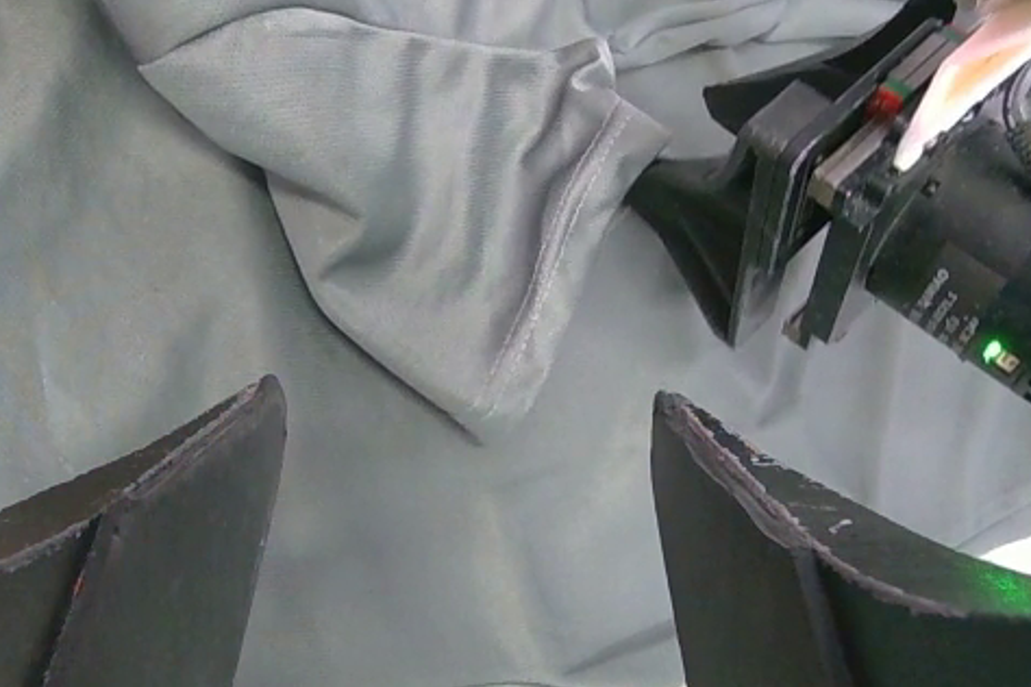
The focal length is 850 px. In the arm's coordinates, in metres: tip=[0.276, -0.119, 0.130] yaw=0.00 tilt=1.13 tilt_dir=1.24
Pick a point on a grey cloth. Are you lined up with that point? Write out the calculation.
Grey cloth: pixel (307, 83)
Spot straight below the gripper: (250, 414)
Error right in the image ~ 0.004 m
Error up in the image ~ 0.093 m
Image right, in the arm's axes = (cos(yaw), sin(yaw)) = (cos(0.00), sin(0.00)) = (1.000, 0.000)
Image up, in the arm's axes = (-sin(yaw), cos(yaw)) = (0.000, 1.000)
Move = error right * image right + error up * image up = 0.004 * (1.000, 0.000) + 0.093 * (0.000, 1.000) = (0.004, 0.093) m
Goal = tip + move = (0.276, -0.119) + (0.004, 0.093) = (0.280, -0.026) m
Length of the move = sqrt(0.004**2 + 0.093**2) = 0.093 m
Lined up (within 0.02 m)? 0.093 >= 0.02, so no
